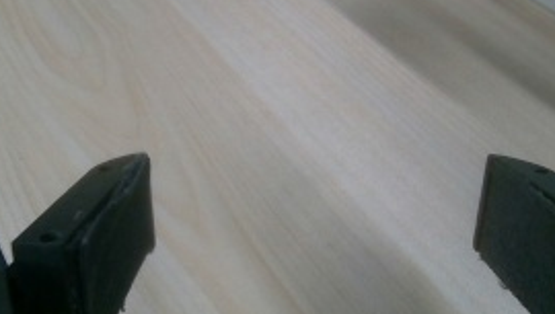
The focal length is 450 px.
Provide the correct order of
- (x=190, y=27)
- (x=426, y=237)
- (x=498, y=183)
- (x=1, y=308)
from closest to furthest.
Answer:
(x=1, y=308), (x=498, y=183), (x=426, y=237), (x=190, y=27)

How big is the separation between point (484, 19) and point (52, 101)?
7.08 inches

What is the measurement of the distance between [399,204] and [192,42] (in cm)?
10.9

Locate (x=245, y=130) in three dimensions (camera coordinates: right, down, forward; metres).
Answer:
(-0.012, -0.010, 0.169)

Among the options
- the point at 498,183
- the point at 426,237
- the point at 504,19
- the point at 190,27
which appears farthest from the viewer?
the point at 190,27

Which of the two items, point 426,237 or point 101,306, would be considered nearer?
point 101,306

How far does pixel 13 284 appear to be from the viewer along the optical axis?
2.51 inches

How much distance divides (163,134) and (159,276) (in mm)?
54

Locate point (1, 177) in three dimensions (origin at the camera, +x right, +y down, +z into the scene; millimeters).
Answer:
(-110, 8, 175)

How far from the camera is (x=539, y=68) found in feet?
0.53

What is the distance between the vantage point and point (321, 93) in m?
0.17

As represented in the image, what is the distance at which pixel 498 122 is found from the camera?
0.513 feet

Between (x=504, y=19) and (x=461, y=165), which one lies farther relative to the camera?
(x=504, y=19)

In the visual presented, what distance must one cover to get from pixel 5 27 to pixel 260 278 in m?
0.17

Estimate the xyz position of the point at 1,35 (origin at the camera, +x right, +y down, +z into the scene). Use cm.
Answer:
(-13.2, -5.8, 20.9)

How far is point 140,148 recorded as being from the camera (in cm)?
17.2

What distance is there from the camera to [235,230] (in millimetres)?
153

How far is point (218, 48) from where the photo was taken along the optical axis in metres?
0.19

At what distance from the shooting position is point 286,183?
158 millimetres

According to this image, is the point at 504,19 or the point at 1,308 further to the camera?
the point at 504,19

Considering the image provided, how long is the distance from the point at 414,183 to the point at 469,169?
19mm

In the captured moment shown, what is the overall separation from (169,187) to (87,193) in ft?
0.28

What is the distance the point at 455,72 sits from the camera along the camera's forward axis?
16.6 centimetres
